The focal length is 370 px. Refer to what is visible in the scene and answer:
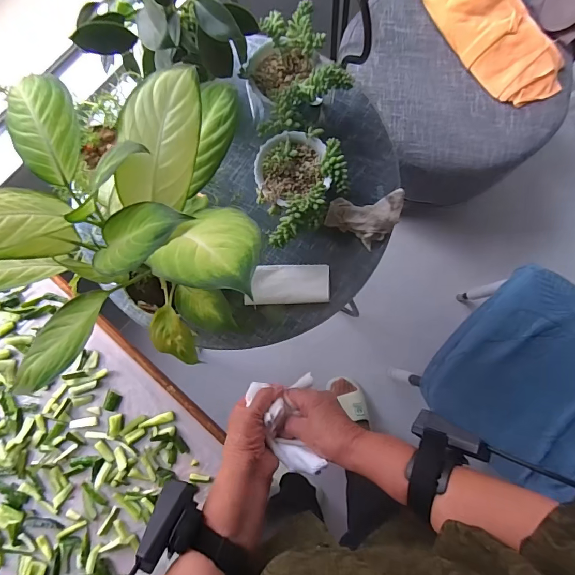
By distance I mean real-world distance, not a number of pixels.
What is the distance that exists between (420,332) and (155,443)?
47.63 inches

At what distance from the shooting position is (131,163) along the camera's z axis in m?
0.358

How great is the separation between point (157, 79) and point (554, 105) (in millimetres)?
904

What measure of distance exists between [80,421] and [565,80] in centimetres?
124.3

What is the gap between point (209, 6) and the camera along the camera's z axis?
1.505 ft

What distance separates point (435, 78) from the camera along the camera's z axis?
2.844 ft

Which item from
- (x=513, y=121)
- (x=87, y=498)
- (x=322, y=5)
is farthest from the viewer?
(x=322, y=5)

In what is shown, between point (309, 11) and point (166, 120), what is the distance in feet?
1.203

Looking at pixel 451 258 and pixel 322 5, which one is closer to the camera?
pixel 322 5

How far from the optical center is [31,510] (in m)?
0.629

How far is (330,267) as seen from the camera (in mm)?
638

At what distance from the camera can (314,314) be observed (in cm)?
62.9

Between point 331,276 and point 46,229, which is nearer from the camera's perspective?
point 46,229

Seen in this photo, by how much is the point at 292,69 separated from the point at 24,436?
77.2cm

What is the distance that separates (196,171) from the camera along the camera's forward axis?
396 millimetres

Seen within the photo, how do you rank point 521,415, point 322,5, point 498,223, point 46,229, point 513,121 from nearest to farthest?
1. point 46,229
2. point 521,415
3. point 513,121
4. point 322,5
5. point 498,223

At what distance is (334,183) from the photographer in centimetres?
56.8

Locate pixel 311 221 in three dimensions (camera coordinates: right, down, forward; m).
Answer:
(0.035, -0.100, 0.561)

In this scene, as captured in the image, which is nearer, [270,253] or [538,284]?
[270,253]

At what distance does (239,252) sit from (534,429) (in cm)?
75.5

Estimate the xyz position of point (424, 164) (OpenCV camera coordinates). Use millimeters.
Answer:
(317, -286, 861)

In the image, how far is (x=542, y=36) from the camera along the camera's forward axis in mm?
827

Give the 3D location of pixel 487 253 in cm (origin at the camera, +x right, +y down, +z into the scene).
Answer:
(78.8, -13.6, 146.6)
